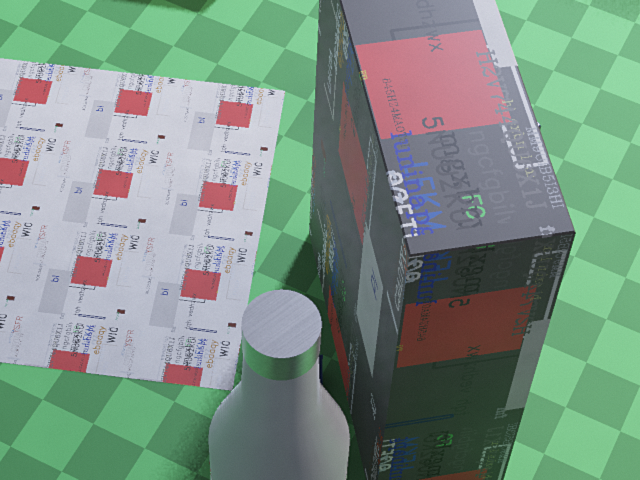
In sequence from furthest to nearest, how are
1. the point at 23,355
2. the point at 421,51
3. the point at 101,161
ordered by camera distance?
the point at 101,161, the point at 23,355, the point at 421,51

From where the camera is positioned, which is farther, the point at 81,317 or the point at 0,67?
the point at 0,67

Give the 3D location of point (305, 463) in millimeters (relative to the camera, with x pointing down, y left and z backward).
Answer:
(91, 6, -631)

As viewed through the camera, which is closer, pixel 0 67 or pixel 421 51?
pixel 421 51

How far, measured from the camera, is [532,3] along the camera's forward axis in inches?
39.10

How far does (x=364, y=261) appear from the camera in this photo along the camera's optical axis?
705mm

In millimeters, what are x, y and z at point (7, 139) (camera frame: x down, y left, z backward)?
(-59, 185, -917)

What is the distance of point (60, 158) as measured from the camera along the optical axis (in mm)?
910

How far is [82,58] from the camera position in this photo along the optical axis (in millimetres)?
955

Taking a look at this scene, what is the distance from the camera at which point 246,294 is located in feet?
2.824

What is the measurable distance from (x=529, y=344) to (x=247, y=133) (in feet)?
1.001

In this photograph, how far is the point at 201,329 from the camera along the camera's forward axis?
2.779 feet

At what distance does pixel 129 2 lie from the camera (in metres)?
0.983

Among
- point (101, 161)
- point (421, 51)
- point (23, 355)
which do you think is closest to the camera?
point (421, 51)

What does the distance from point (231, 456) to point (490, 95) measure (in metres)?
0.184

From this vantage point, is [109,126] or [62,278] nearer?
[62,278]

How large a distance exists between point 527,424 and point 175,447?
0.186 meters

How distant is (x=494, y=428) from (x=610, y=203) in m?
0.220

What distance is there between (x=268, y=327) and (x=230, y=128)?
1.191ft

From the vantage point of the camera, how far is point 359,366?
0.765 meters

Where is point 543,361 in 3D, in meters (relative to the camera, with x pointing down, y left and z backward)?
(0.066, -0.122, -0.843)

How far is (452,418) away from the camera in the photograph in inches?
28.30

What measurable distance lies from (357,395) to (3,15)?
362 mm
